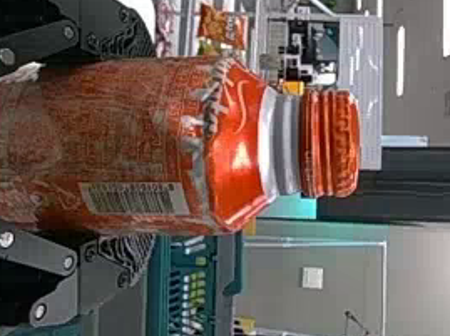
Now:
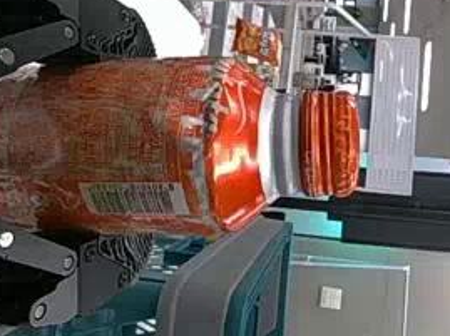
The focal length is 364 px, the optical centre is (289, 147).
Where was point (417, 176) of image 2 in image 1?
[387, 151]
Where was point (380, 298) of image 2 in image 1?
[360, 274]
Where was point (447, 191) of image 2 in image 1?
[415, 163]
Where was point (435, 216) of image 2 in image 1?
[404, 188]
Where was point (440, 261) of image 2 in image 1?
[415, 235]
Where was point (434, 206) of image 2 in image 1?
[402, 178]
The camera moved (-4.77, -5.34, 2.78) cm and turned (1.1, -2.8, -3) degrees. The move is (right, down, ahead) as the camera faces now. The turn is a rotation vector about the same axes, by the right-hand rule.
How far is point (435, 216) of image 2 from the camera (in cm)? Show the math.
Same point in image 1: (404, 188)
Lens distortion: small
With the camera's turn undone = (404, 188) rotated by (-1.1, 2.8, 3) degrees = (422, 202)
Parallax in y = 202 − 216 = -14 px
Pixels from centre = 202 − 147 = 55 px
Depth = (focal length × move down − pixels from centre × move ahead) ÷ parallax = (364 × (-5.34) − 55 × 2.78) ÷ (-14) = (-1943.76 − 152.9) ÷ (-14) = -2096.66 ÷ (-14) = 149.8 cm
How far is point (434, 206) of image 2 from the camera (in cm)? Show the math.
Same point in image 1: (402, 178)
Lens distortion: small
With the camera's turn undone = (402, 178) rotated by (-1.1, 2.8, 3) degrees = (420, 192)
Parallax in x = 420 − 434 = -14 px
Pixels from centre = 420 − 289 = 131 px
Depth = (focal length × move right − pixels from centre × move ahead) ÷ parallax = (364 × (-4.77) − 131 × 2.78) ÷ (-14) = (-1736.28 − 364.18) ÷ (-14) = -2100.46 ÷ (-14) = 150.0 cm
